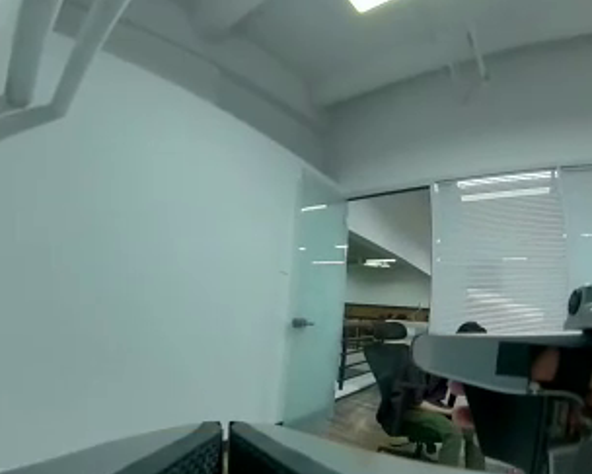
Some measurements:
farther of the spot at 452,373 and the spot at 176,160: The spot at 176,160
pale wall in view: True
